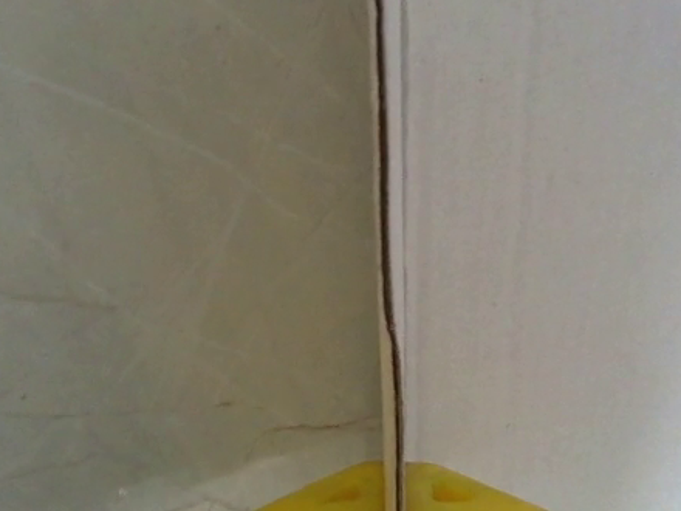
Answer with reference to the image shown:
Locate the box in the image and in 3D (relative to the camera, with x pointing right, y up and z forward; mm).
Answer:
(632, 251), at (56, 1, 113)

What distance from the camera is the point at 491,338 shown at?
0.109 m

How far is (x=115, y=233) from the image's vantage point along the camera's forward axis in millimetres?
89

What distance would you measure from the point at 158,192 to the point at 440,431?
0.212 feet

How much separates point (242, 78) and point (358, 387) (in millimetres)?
53

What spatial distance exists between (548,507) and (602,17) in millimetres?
96

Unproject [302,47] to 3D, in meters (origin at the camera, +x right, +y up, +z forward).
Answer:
(-0.005, 0.030, 0.089)

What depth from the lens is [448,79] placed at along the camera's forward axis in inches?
3.77

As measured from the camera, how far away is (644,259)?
0.114m

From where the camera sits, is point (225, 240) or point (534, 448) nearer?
point (225, 240)

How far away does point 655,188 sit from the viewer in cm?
11.1

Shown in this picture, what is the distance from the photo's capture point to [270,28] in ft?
0.287

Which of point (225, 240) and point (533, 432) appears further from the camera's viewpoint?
point (533, 432)

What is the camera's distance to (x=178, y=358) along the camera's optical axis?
95 mm

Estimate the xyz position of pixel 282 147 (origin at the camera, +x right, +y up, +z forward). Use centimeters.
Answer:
(-0.8, 1.6, 9.2)

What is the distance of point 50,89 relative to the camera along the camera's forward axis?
0.272 feet
